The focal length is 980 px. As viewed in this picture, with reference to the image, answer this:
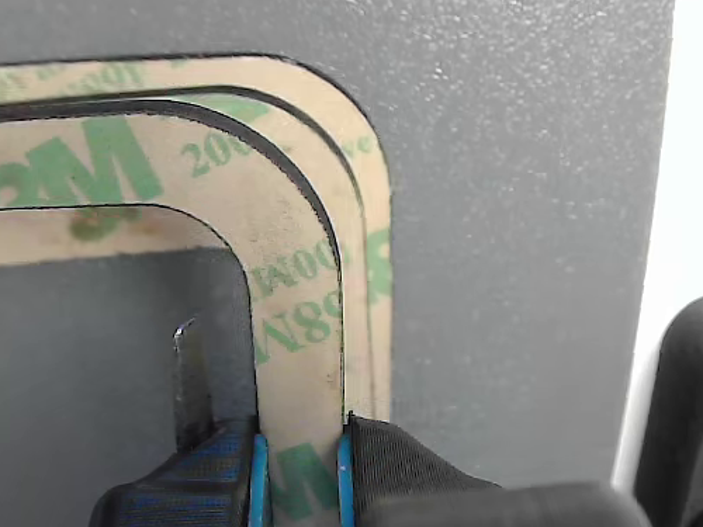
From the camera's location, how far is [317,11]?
6.08 inches

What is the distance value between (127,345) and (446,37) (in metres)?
0.082

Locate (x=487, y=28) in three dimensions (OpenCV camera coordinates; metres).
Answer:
(0.023, -0.039, 0.157)

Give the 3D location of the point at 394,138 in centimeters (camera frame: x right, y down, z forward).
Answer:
(0.7, -2.1, 16.5)

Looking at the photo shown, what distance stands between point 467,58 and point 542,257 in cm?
4.0

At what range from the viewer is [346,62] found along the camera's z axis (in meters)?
0.159

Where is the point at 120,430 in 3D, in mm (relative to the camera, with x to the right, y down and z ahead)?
(-46, 34, 188)

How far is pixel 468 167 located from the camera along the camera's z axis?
0.168 metres

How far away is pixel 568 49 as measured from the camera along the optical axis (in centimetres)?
15.9

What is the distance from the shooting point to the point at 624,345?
0.184 meters

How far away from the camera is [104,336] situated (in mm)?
179

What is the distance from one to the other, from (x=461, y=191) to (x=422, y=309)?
2.4cm

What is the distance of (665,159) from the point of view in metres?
0.169

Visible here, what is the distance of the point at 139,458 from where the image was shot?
19.1 centimetres

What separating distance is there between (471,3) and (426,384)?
0.074m

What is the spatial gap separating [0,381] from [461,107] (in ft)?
0.342

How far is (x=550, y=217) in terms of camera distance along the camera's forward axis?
0.173 meters

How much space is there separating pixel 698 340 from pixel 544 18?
70 mm
